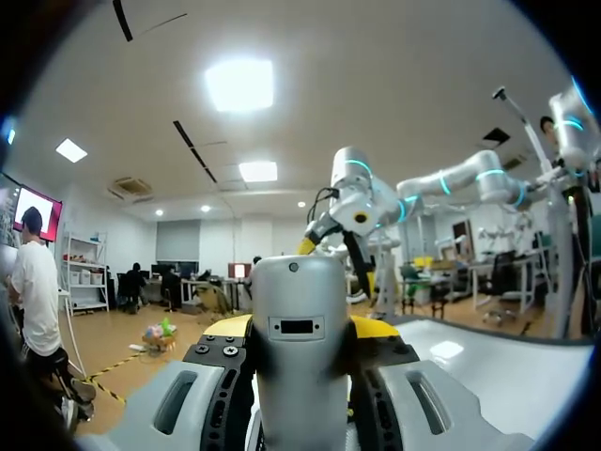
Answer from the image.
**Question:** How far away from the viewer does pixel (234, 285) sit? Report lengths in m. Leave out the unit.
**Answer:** 4.477

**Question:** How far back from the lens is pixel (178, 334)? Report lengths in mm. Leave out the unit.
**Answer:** 2280

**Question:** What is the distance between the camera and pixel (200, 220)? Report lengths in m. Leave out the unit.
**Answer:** 4.842

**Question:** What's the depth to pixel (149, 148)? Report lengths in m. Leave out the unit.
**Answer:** 1.985

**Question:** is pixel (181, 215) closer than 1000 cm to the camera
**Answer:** Yep.

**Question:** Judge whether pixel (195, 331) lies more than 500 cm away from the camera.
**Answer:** Nope.

